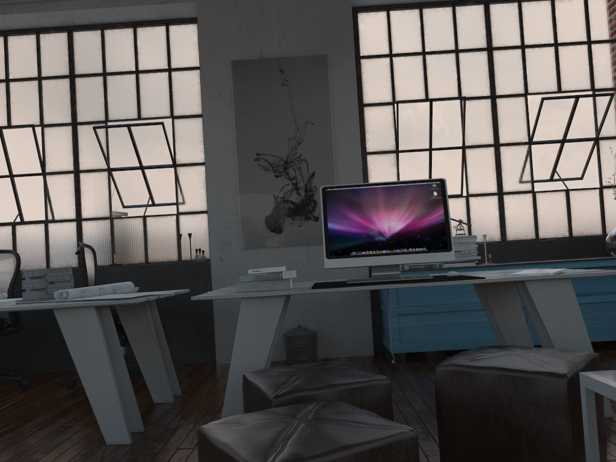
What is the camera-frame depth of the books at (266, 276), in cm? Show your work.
Edges: (237, 279), (296, 274)
Real size across the view ≈ 31.0 cm
Size in the image = √((296 − 237)² + (279 − 274)²) = 59 px
Focal length ≈ 530 px
Distance = focal length × real size ÷ size in the image = 530 × 31.0 ÷ 59 = 278.5 cm
